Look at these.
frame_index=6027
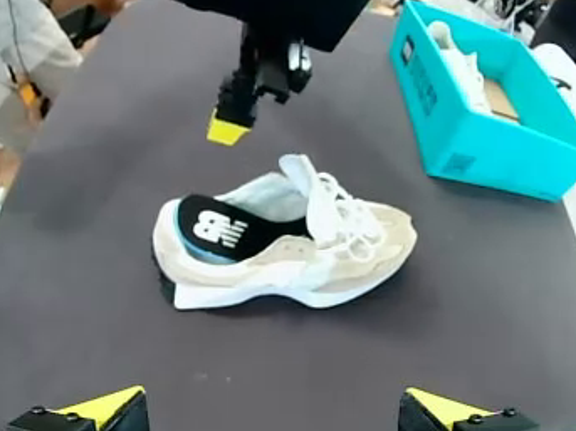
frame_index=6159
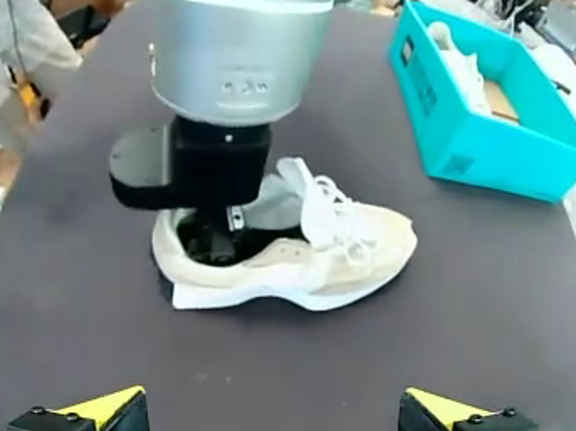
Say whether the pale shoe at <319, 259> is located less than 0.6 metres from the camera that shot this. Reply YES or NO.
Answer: YES
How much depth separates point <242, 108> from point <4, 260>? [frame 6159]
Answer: About 0.179 metres
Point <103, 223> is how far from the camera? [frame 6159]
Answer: About 0.412 metres
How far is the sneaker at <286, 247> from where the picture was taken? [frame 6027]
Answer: About 0.299 metres
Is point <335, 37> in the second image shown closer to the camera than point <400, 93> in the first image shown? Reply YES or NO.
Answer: NO
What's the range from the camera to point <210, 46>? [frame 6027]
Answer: About 0.648 metres
